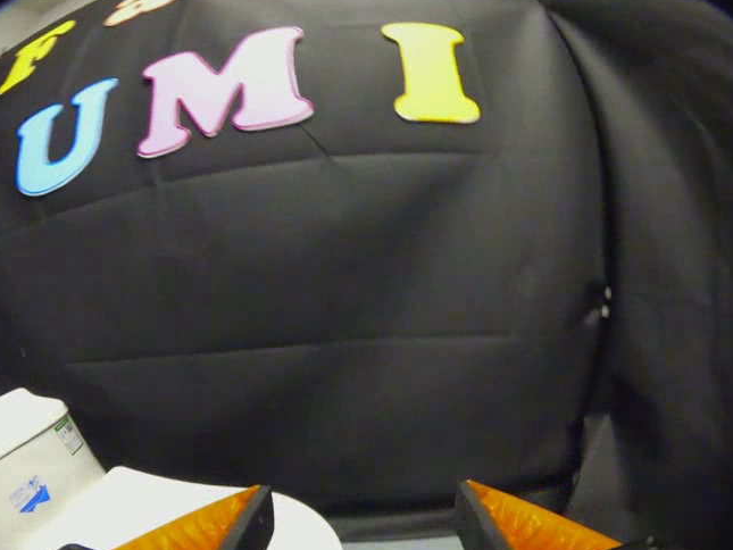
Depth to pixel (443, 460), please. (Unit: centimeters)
About 69.4 cm
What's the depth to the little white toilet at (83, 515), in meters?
About 0.302 m
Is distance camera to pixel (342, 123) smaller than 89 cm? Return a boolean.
True
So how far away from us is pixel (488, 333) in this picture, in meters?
About 0.680 m
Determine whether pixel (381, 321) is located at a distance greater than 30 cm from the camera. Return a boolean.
True
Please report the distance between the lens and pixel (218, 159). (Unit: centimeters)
About 64.2 cm
